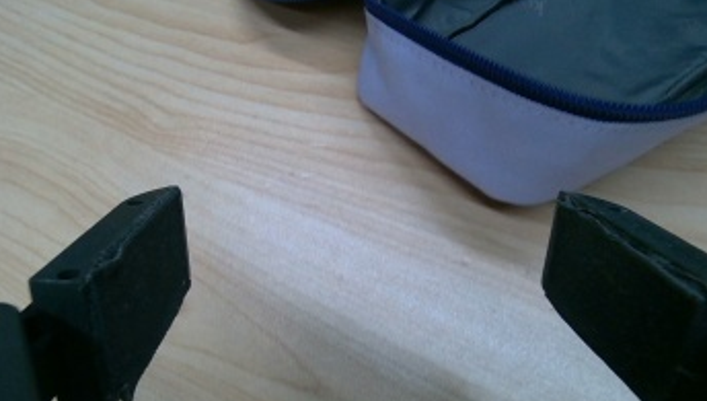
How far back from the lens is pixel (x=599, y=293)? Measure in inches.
3.2 inches.
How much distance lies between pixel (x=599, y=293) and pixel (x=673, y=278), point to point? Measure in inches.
0.6 inches.
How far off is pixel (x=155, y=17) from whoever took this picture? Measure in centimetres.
22.4 centimetres.
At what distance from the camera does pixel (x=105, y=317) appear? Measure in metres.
0.062 metres.
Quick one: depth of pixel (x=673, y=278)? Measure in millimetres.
66 millimetres.
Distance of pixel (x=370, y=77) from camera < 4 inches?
No.
